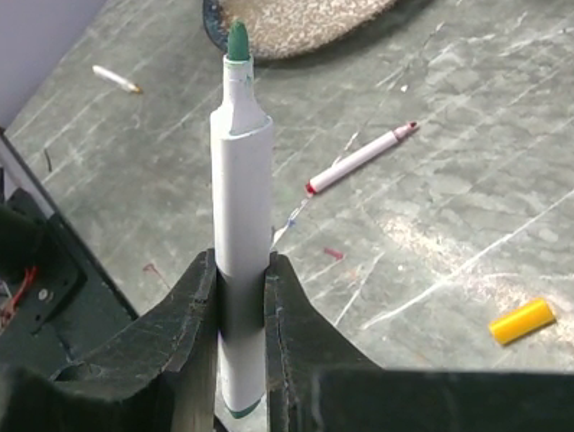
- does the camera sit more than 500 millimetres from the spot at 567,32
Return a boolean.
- false
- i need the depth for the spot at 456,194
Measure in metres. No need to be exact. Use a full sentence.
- Seen from the camera, the spot at 456,194 lies at a depth of 0.35 metres.
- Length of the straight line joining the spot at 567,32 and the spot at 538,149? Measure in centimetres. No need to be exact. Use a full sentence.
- The Euclidean distance from the spot at 567,32 to the spot at 538,149 measures 9 centimetres.
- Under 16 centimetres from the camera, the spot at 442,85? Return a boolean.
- false
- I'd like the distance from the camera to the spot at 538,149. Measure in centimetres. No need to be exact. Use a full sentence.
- The camera is separated from the spot at 538,149 by 33 centimetres.
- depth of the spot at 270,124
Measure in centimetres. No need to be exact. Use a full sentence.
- In camera coordinates, the spot at 270,124 has a depth of 11 centimetres.
